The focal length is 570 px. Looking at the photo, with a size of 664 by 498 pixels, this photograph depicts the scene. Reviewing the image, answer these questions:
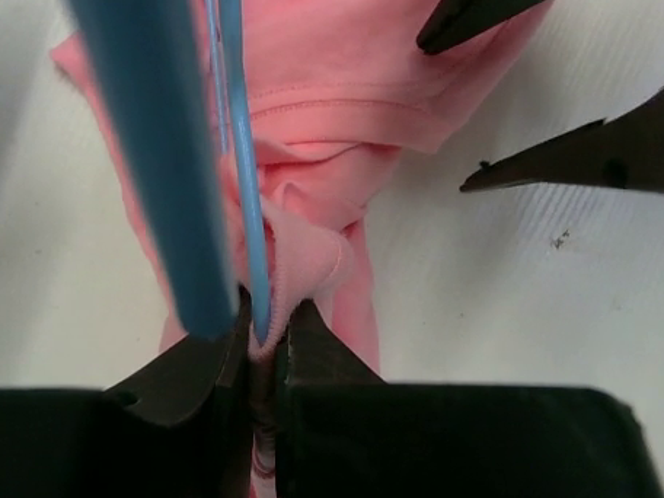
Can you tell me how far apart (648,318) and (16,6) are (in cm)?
31.4

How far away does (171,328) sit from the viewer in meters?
0.252

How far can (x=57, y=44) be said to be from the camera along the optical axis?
0.241 m

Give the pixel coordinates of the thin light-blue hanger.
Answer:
[243,152]

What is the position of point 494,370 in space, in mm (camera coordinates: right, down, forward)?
(72, 54, 266)

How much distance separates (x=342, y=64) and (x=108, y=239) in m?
0.126

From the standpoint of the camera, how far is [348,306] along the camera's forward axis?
248mm

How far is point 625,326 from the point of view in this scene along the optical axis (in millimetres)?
269

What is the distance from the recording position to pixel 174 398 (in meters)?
0.075

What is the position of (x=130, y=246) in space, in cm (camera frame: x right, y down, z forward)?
(-8.9, -0.1, 24.9)

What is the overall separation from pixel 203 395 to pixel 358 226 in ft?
0.567

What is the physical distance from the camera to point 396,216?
0.844 feet

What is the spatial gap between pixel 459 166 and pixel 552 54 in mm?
64

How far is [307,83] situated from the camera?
0.222 metres

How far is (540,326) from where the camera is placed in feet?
0.873

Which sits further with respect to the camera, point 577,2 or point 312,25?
point 577,2

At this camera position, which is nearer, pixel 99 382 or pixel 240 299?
pixel 240 299
